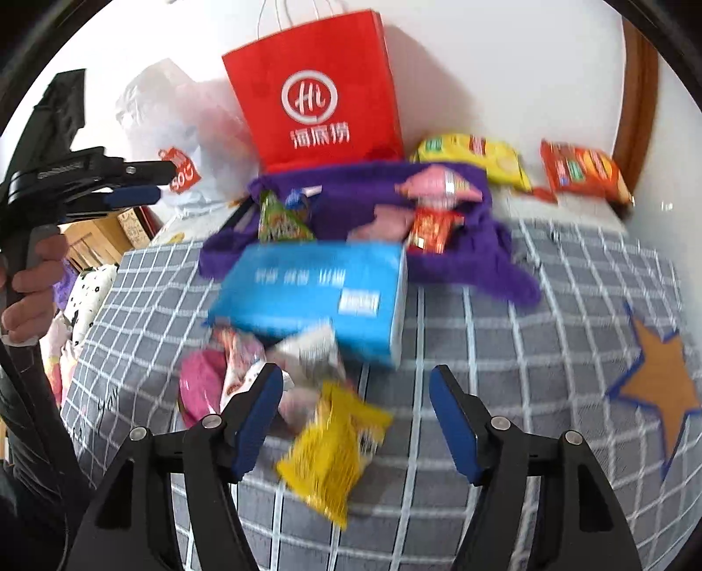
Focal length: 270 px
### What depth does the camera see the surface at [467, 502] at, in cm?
12.7 cm

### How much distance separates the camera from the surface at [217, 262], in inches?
11.4 in

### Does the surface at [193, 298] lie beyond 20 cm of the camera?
Yes

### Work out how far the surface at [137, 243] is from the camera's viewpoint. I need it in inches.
28.0 in

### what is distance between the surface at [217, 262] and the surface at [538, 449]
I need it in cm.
33.1 cm

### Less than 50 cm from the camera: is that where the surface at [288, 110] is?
Yes

